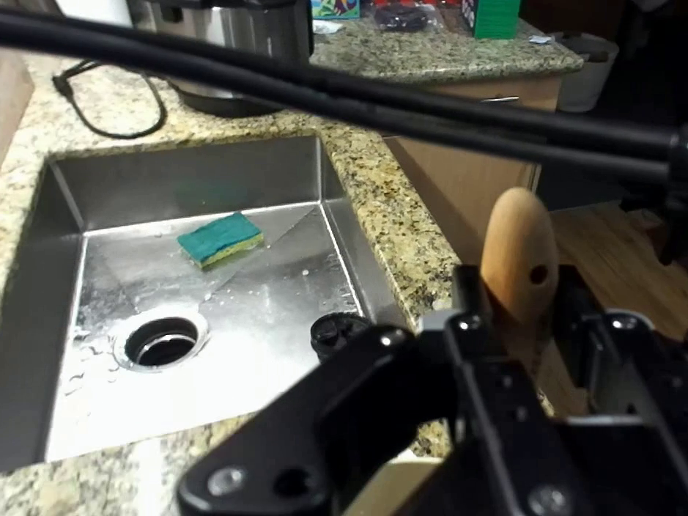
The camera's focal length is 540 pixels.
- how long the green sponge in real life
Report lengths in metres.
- approx. 0.111 m
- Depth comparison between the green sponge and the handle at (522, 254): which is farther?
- the green sponge
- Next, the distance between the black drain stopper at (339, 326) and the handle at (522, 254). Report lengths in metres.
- approx. 0.598 m
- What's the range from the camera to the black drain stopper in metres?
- approx. 0.726 m
